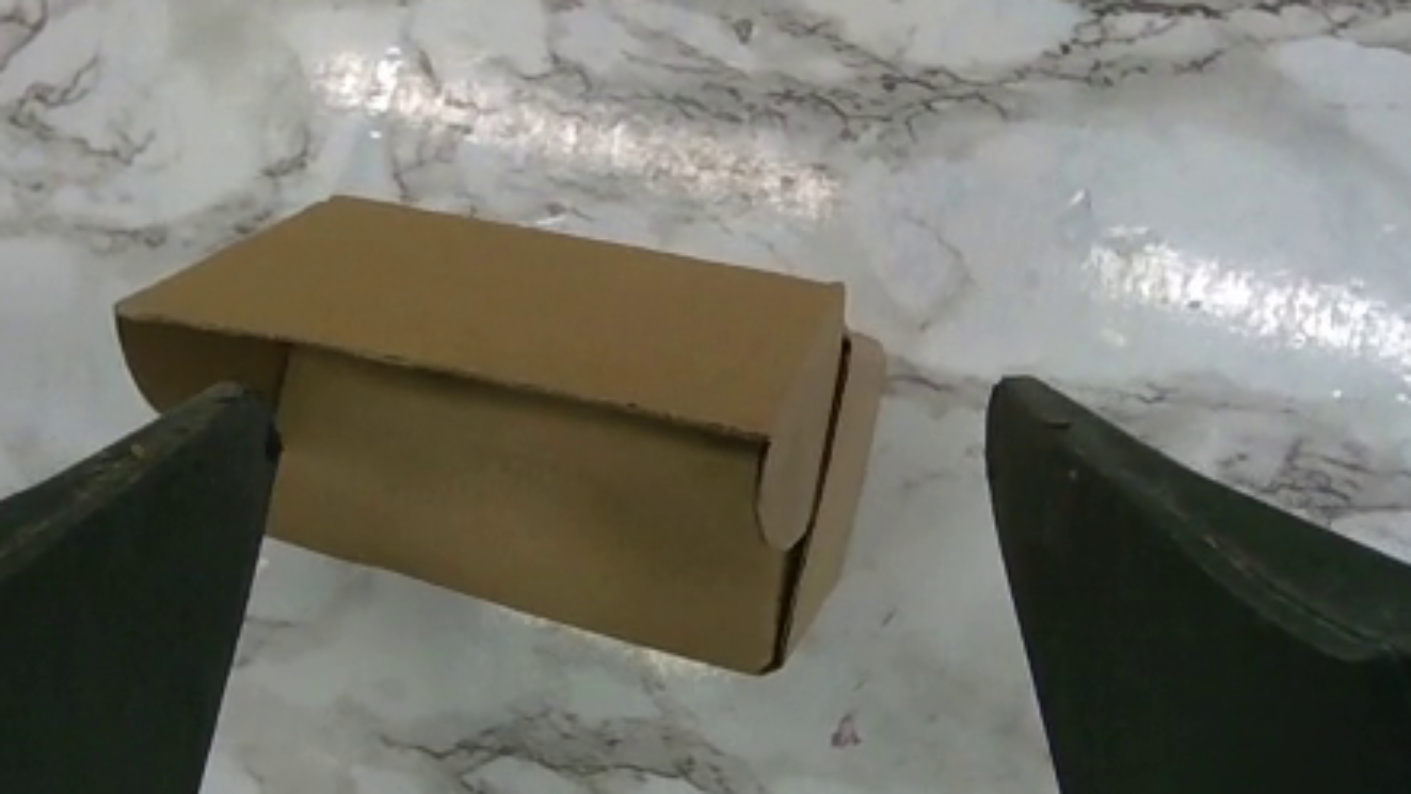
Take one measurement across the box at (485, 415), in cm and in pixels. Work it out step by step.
Actual span ≈ 6.8 cm
Opposite edges: (448, 584), (528, 228)
Apparent span = sqrt((528 - 448)^2 + (584 - 228)^2) = 365 px
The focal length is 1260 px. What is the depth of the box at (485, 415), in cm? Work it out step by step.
Depth = focal length * actual span / apparent span = 1260 * 6.8 / 365 = 23.5 cm
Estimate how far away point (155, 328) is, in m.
0.20
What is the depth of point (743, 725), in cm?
32.2
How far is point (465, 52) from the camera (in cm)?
35.5
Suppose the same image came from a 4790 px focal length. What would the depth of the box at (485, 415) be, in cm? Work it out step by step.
Depth = focal length * actual span / apparent span = 4790 * 6.8 / 365 = 89.2 cm
